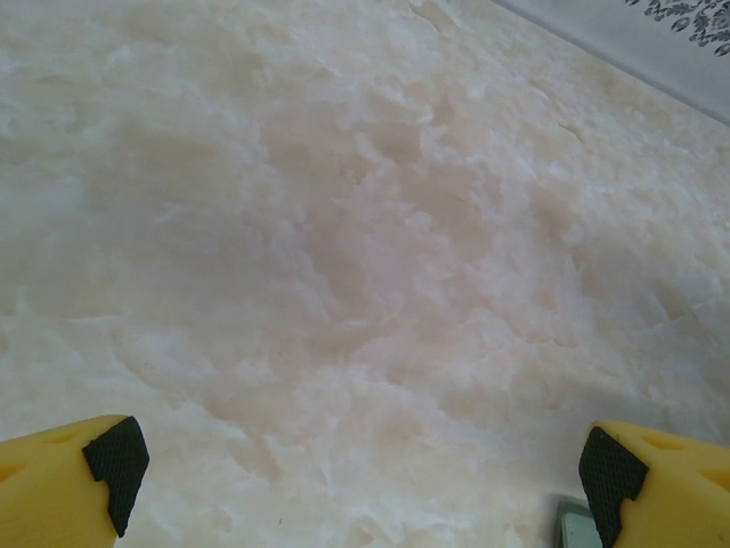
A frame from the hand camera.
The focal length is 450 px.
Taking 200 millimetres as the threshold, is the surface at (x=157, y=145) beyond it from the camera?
yes
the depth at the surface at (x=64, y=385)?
About 197 millimetres.
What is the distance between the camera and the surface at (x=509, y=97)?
Roughly 372 millimetres.
